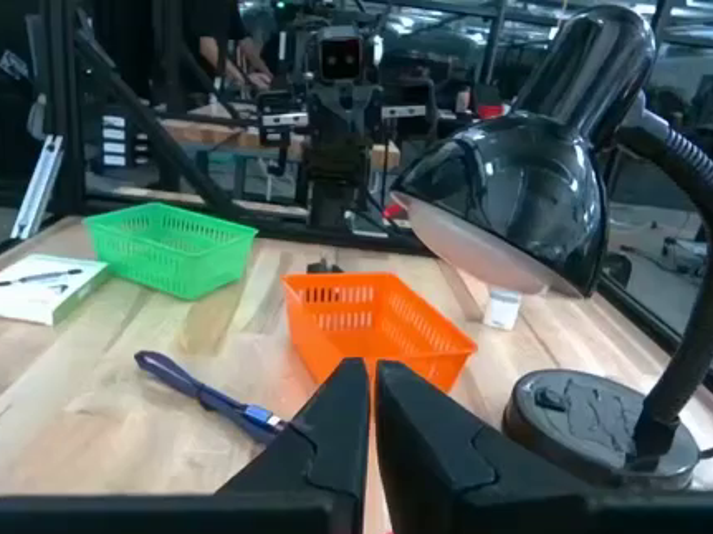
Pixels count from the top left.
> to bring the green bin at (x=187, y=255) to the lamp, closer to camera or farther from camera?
closer
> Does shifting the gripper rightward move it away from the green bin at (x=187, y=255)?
Yes.
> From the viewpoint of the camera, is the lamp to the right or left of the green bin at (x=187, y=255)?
right
